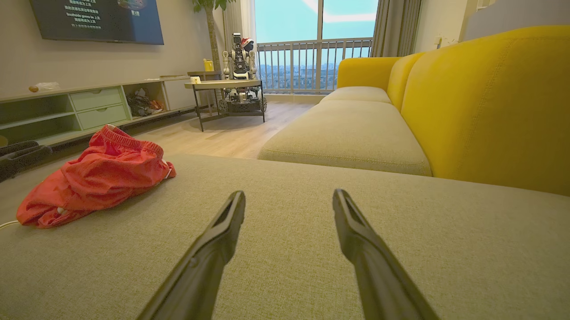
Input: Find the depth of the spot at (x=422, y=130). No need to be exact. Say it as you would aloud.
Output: Eighty-four centimetres
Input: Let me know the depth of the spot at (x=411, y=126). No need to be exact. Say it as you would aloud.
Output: One hundred four centimetres
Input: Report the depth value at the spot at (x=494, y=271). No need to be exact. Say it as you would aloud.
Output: Twenty-four centimetres
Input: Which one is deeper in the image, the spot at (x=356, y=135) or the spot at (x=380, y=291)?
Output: The spot at (x=356, y=135)
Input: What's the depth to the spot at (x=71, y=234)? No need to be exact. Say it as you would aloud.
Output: Thirty-three centimetres
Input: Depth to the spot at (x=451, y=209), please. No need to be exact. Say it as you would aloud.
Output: Thirty-four centimetres
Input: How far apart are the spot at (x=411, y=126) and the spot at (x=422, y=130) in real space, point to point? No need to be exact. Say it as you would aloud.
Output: Twenty-two centimetres
